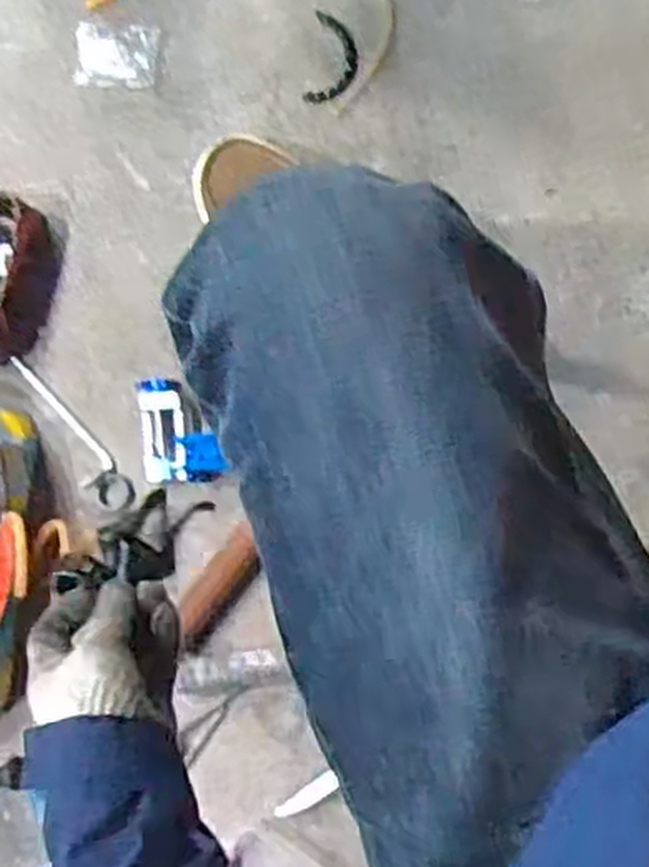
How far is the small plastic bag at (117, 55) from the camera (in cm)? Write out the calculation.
Edge pixels: (77, 55), (161, 55)
Actual size: about 7.9 cm
Apparent size = 161 - 77 = 84 px
Focal length: about 1010 px
Distance from the camera = focal length * actual size / apparent size = 1010 * 7.9 / 84 = 95.0 cm
